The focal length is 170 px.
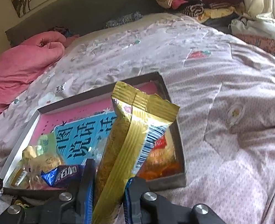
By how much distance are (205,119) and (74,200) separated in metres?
0.207

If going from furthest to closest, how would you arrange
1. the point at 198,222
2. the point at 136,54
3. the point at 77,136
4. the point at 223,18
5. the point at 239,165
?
the point at 223,18, the point at 136,54, the point at 77,136, the point at 239,165, the point at 198,222

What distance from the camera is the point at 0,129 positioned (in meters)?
0.397

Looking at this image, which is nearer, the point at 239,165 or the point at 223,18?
the point at 239,165

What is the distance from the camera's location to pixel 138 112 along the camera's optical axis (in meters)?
0.091

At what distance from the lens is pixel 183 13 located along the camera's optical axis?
4.414 feet

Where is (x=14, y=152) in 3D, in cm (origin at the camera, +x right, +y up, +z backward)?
(-24.1, -8.0, -26.4)

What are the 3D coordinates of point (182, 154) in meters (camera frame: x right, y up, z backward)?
(0.047, -0.042, -0.166)

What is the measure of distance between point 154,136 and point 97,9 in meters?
2.118

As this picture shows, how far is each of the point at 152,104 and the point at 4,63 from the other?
34.63 inches

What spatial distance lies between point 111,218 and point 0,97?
2.667 ft

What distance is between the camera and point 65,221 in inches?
2.32

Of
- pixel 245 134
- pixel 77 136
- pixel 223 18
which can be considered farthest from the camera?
pixel 223 18

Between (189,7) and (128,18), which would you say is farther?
(128,18)

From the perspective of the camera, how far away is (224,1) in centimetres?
126.8

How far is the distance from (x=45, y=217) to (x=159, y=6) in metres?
2.135

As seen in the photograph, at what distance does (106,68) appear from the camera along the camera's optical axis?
555 millimetres

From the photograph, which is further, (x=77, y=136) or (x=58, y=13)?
(x=58, y=13)

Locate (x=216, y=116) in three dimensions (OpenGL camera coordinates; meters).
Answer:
(0.116, -0.005, -0.228)

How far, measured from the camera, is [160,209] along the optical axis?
67 millimetres

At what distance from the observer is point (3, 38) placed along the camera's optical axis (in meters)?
1.840

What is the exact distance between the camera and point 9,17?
1696mm

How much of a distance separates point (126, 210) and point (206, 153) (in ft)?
0.531
